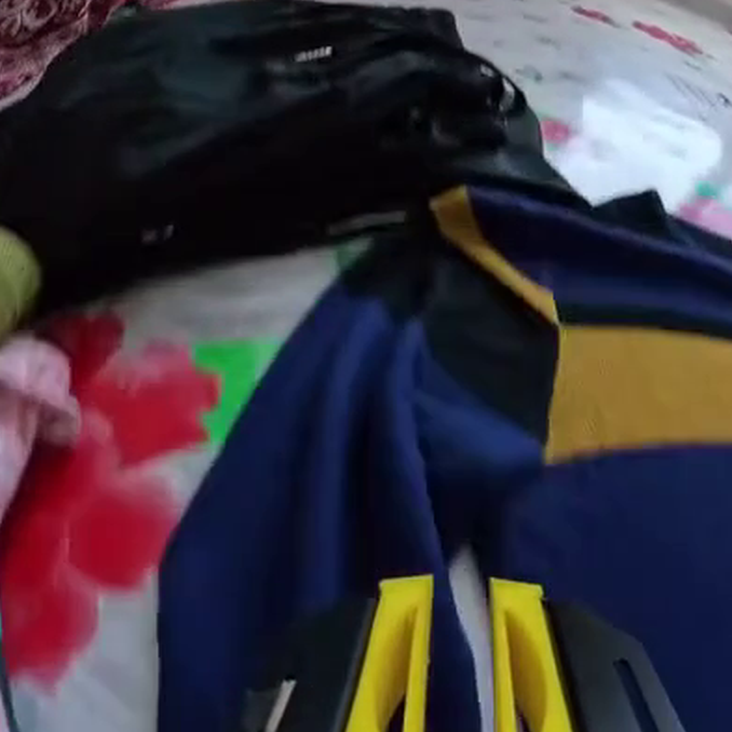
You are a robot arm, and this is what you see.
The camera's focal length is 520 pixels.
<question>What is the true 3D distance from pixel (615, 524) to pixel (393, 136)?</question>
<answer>Around 24.0 centimetres.</answer>
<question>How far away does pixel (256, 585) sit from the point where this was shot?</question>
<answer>Around 19.2 centimetres.</answer>
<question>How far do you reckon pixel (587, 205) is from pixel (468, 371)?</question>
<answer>Around 17.6 centimetres.</answer>
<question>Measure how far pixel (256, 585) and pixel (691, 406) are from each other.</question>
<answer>Around 23.8 centimetres.</answer>
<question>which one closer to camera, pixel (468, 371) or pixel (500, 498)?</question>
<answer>Pixel (500, 498).</answer>
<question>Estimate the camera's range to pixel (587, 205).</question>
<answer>Around 34.9 centimetres.</answer>
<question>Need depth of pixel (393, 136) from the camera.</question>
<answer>Around 30.2 centimetres.</answer>
